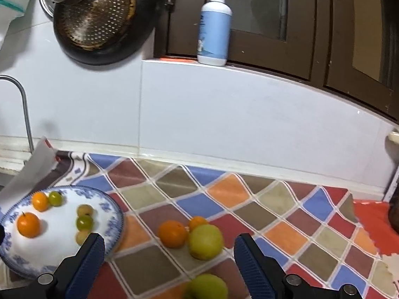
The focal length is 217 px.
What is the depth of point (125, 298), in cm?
22.4
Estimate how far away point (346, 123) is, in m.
0.356
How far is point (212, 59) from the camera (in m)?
0.365
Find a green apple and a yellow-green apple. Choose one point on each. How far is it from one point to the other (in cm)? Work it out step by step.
Green apple: pixel (206, 295), depth: about 19.9 cm
Yellow-green apple: pixel (206, 241), depth: about 27.1 cm
Difference in the image plane: about 4.0 cm
Depth difference = 27.1 - 19.9 = 7.2 cm
Straight-line distance = sqrt(difference in the image plane^2 + depth difference^2) = sqrt(4.0^2 + 7.2^2) = 8.2 cm
